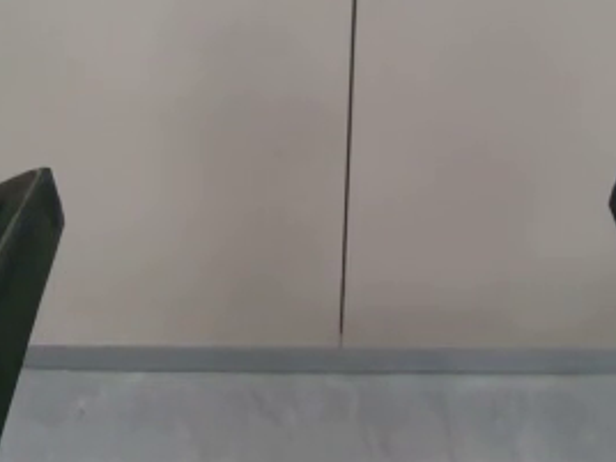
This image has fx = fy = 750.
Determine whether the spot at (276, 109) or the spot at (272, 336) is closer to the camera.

the spot at (276, 109)

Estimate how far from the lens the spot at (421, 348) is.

0.795 meters

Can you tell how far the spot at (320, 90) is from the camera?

0.583 meters

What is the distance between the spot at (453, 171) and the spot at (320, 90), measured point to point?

0.137 meters

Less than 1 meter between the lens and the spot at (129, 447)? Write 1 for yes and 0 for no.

1

